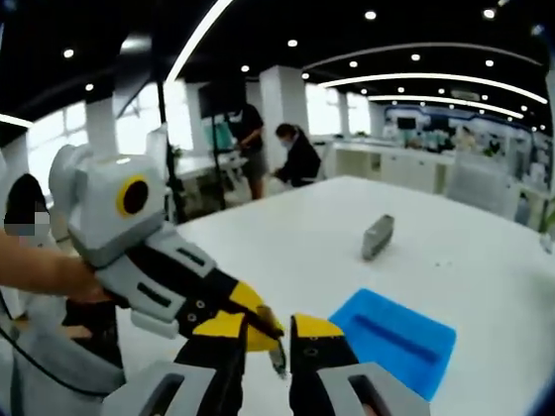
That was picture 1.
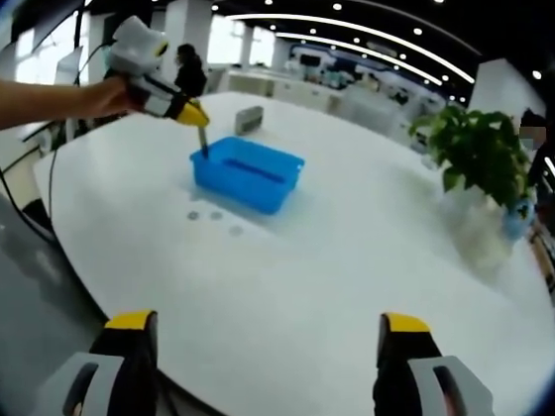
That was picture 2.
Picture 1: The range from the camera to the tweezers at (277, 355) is 13 cm.
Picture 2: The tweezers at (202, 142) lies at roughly 30 cm from the camera.
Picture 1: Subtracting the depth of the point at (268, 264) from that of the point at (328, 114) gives 410 cm.
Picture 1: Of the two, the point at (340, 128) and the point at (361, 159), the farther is the point at (340, 128).
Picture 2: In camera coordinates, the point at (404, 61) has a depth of 339 cm.
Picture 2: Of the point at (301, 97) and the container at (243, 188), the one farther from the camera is the point at (301, 97).
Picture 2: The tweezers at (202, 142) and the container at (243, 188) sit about 10 cm from each other.
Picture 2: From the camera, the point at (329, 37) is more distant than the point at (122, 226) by 355 cm.
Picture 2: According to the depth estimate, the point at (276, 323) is 19 cm from the camera.
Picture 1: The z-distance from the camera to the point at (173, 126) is 301 cm.
